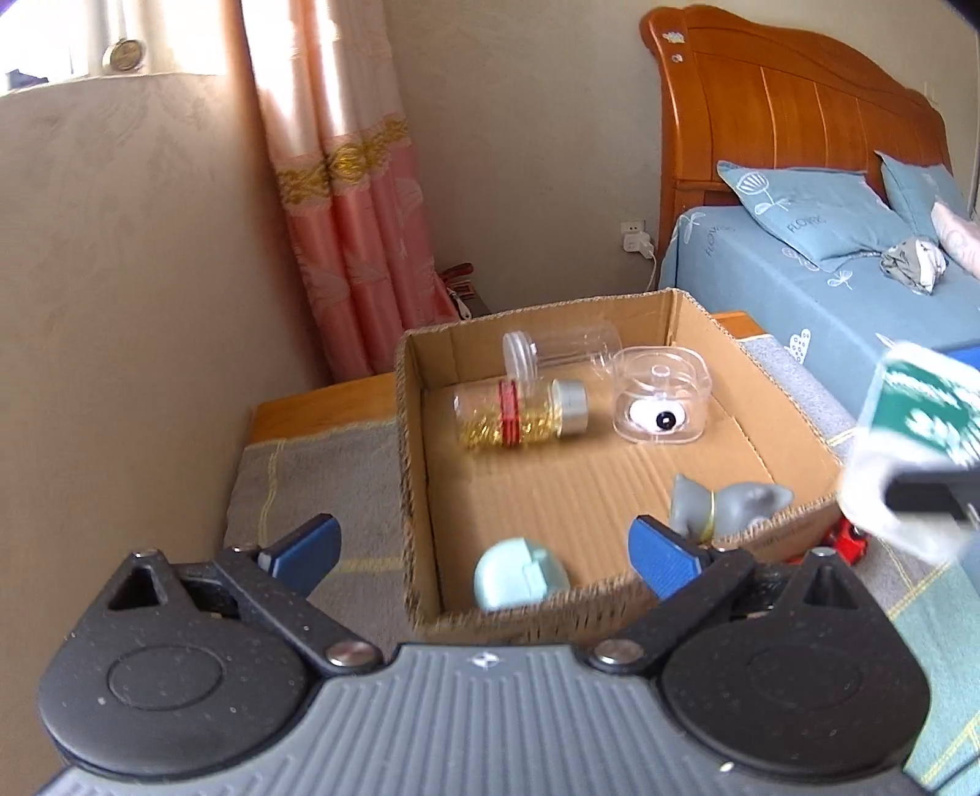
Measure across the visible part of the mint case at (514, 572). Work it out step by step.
Actual size ≈ 4.9 cm
Endpoints: (473, 581), (560, 563)
Size in pixels = √((560 − 473)² + (581 − 563)²) = 89 px
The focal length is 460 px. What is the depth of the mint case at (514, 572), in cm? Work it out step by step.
Distance from the camera = focal length × actual size / size in pixels = 460 × 4.9 / 89 = 25.3 cm
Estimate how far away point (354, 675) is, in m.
0.06
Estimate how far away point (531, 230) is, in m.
1.29
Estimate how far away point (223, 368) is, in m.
0.38
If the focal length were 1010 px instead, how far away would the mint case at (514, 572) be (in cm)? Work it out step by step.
Distance from the camera = focal length × actual size / size in pixels = 1010 × 4.9 / 89 = 55.6 cm
